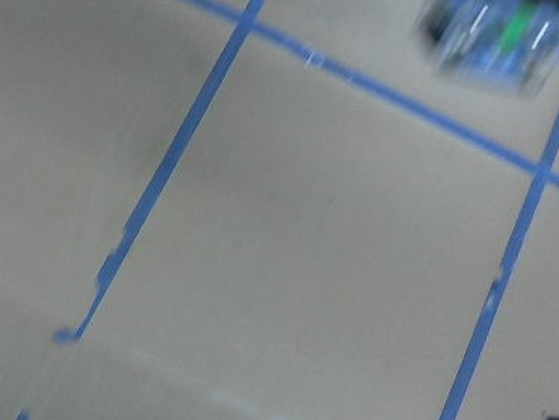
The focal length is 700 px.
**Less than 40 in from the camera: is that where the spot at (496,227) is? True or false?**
True

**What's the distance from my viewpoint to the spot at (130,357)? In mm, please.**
439 mm

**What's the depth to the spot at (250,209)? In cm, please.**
47.0 cm

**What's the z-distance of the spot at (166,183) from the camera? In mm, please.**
464 mm

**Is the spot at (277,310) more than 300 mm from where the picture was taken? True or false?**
True

